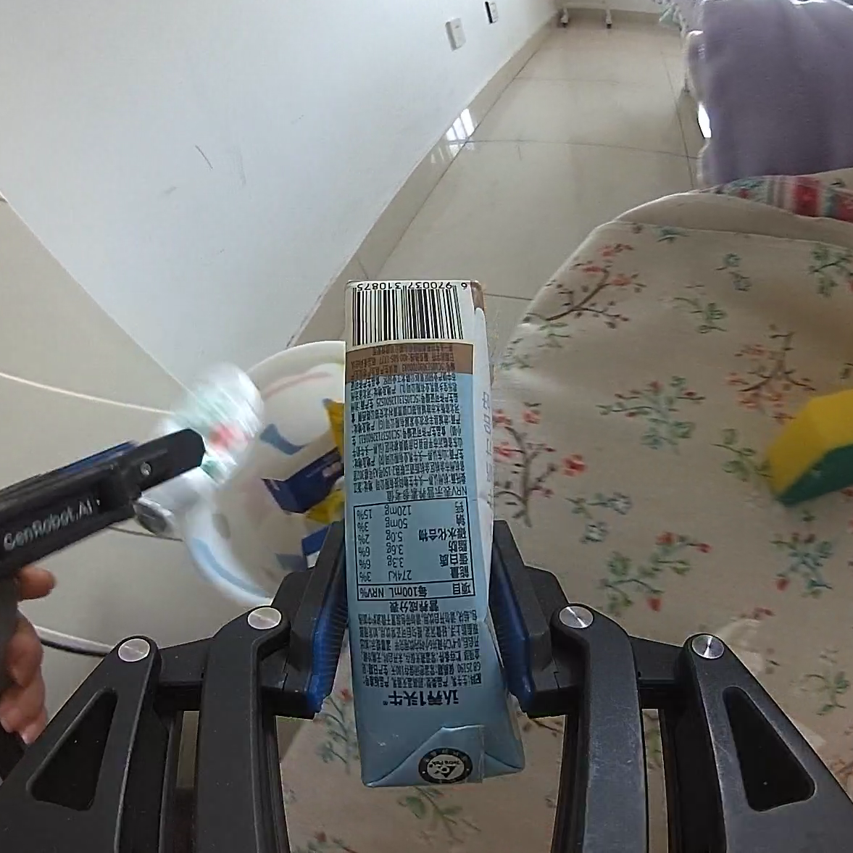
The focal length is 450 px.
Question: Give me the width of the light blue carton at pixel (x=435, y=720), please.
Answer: 1.2 inches

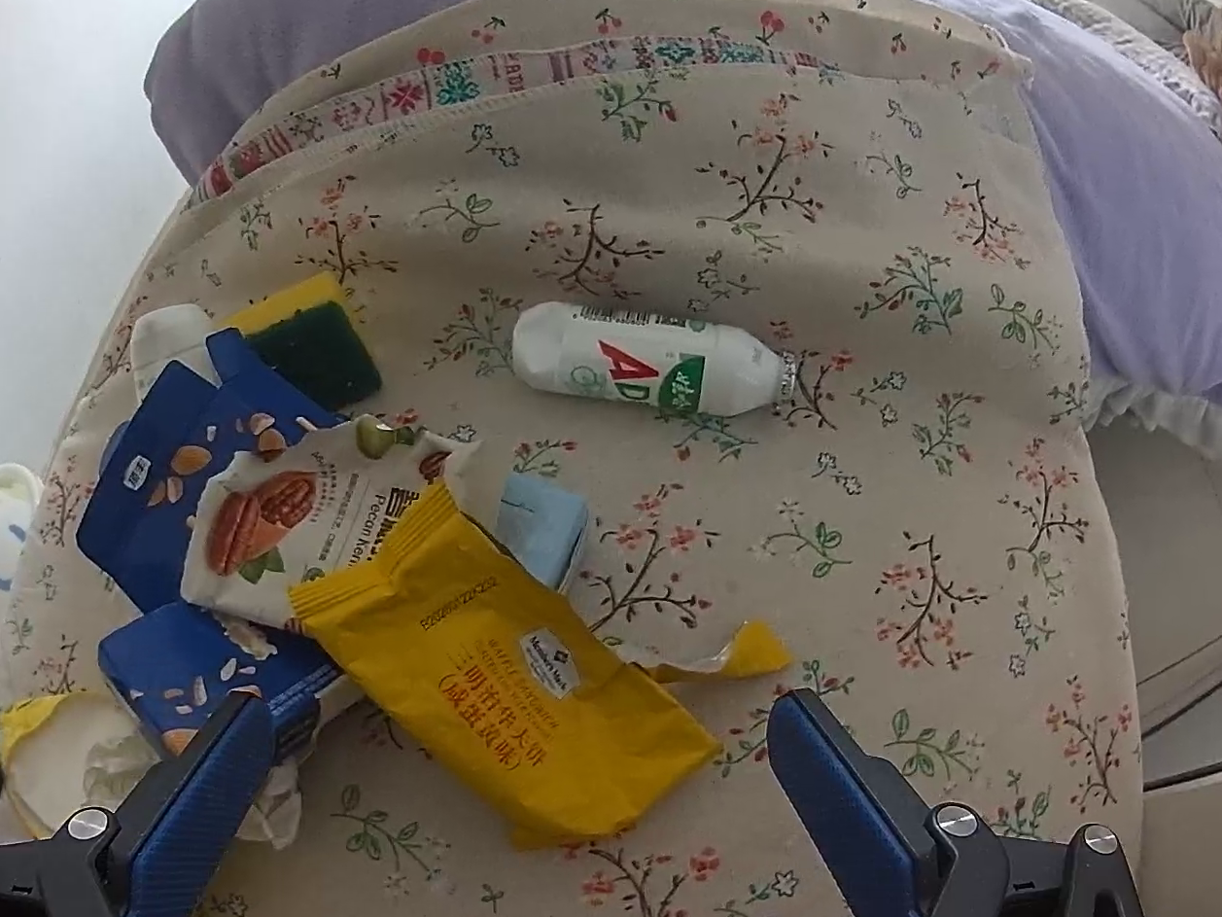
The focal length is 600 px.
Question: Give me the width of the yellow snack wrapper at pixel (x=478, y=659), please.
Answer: 2.3 inches

